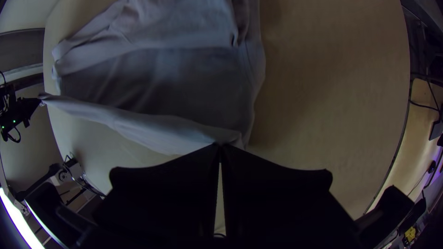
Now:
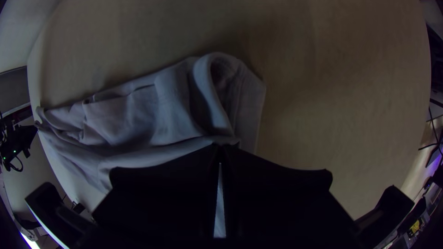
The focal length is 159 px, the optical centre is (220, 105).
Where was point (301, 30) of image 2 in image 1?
out of view
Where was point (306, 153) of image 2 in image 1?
[297, 9]
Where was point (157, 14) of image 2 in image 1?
out of view
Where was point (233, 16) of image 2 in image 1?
out of view
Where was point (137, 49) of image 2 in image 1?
out of view
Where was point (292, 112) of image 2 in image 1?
out of view
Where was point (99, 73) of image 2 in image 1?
out of view
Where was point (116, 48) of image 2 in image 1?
out of view
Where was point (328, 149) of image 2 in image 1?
[314, 9]
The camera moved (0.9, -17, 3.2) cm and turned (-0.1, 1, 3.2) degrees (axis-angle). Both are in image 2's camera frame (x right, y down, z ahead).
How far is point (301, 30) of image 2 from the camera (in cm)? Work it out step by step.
Same point in image 1: out of view, so can't triangulate
Depth: about 10.0 cm
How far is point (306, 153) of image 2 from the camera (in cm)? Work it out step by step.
Same point in image 1: (297, 9)
Lens distortion: too large to triangulate
Depth: about 12.5 cm
